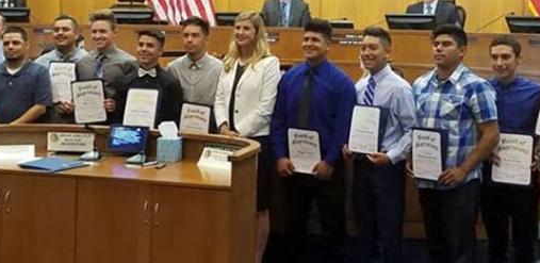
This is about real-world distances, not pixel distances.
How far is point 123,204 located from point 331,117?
1.40 meters

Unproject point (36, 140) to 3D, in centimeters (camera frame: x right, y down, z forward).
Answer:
(-114, 4, 466)

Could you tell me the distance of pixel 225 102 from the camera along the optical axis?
5.20 meters

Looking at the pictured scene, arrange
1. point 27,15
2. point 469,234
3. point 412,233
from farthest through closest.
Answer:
point 27,15
point 412,233
point 469,234

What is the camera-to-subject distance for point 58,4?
12291mm

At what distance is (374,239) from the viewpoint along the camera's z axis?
501 cm

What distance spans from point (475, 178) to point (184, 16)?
256 inches

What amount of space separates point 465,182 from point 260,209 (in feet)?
3.80

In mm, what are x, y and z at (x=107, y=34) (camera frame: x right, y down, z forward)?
(-958, -571, 5559)

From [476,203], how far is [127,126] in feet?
5.86

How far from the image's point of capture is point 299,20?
9002 mm

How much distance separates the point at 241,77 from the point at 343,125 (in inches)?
25.2

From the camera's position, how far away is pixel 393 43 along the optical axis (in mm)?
7752

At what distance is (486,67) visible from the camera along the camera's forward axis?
732 cm

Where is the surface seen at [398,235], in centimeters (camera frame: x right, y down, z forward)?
(68, 55, 492)

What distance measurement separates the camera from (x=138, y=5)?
1082 cm

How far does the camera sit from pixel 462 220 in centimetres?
465

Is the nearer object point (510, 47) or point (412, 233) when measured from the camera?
point (510, 47)

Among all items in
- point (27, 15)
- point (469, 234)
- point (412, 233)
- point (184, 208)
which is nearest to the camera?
point (184, 208)

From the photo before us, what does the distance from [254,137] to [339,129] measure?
499 mm

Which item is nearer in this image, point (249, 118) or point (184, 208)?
point (184, 208)

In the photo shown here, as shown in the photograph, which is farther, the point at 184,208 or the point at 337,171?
the point at 337,171

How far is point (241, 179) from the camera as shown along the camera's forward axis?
395 cm
